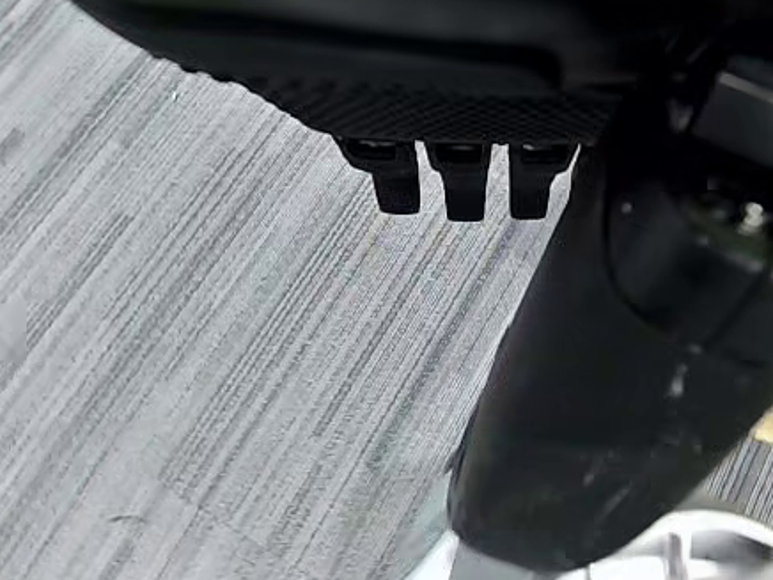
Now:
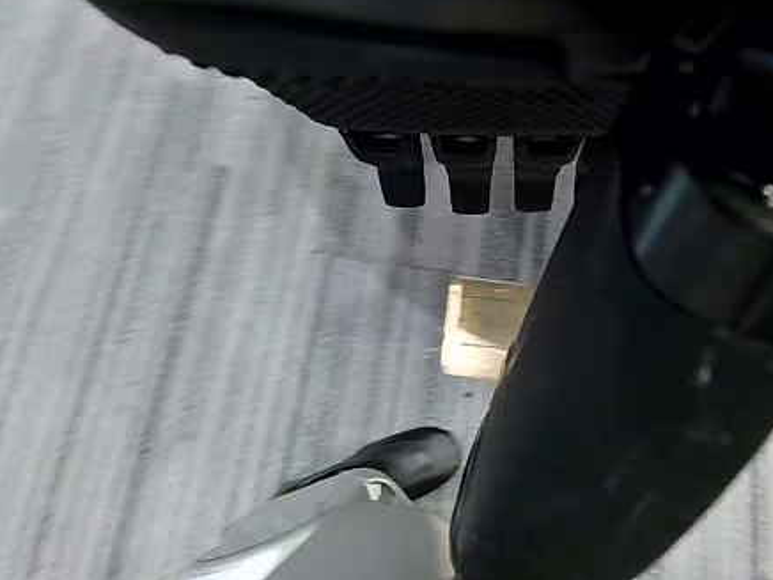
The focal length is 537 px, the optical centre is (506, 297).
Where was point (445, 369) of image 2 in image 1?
hidden
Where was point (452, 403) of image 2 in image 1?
hidden
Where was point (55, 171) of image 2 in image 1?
hidden
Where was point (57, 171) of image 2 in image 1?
hidden
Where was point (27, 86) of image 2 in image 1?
hidden
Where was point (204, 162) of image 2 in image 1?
hidden
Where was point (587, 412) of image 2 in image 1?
on the gripper
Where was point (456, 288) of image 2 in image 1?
hidden
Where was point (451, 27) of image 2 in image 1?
on the gripper
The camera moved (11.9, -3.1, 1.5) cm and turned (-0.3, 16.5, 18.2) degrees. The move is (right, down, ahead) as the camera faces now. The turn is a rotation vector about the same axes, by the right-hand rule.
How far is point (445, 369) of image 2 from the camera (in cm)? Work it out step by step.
In image 1: hidden, so can't triangulate
Depth ≈ 60.3 cm
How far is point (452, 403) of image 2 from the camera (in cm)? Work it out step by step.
In image 1: hidden, so can't triangulate
Depth ≈ 59.5 cm
